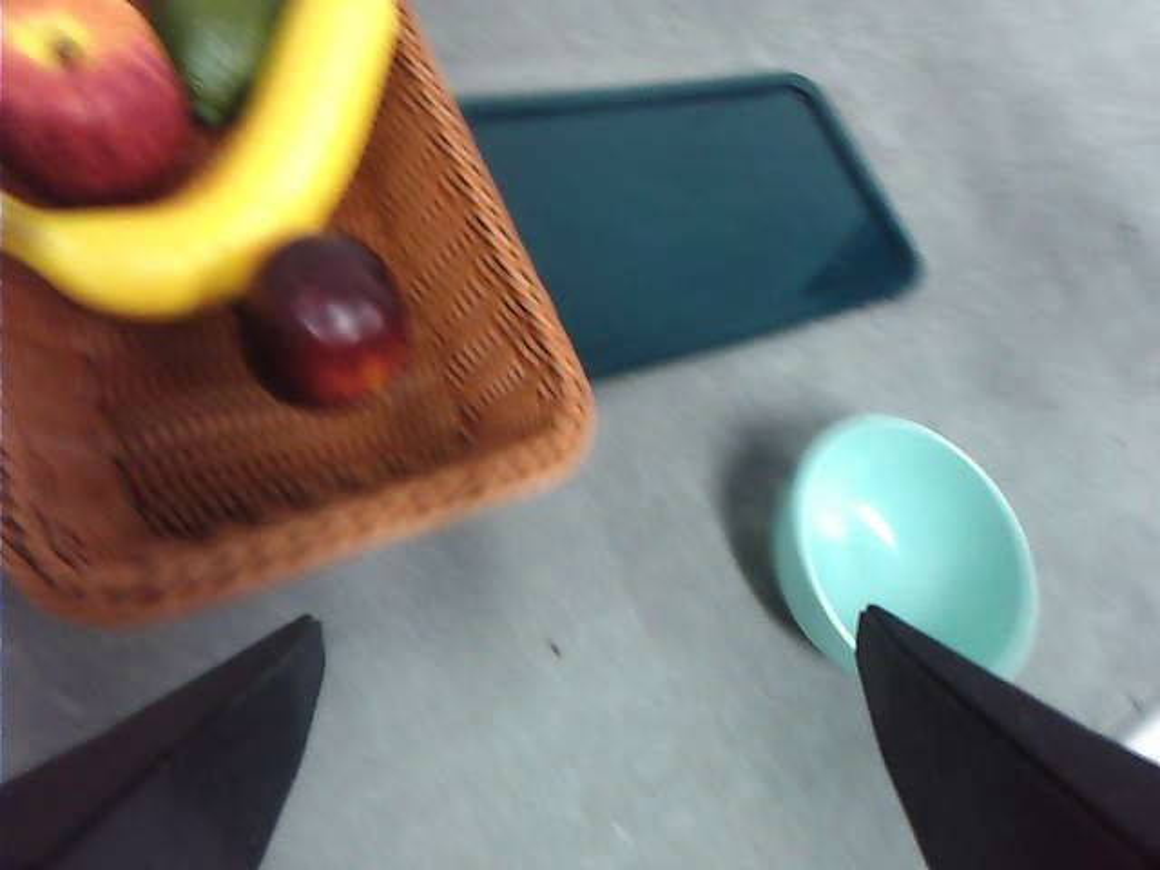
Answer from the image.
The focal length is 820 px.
Where in the image can you see a dark green flat tray? (680,211)
At which pixel can you see the green fruit, and how far away, in centimetres? (216,46), 32.5 centimetres
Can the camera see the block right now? No.
Locate a teal bowl and estimate the distance from the camera (centimetres). (907,542), 42.0 centimetres
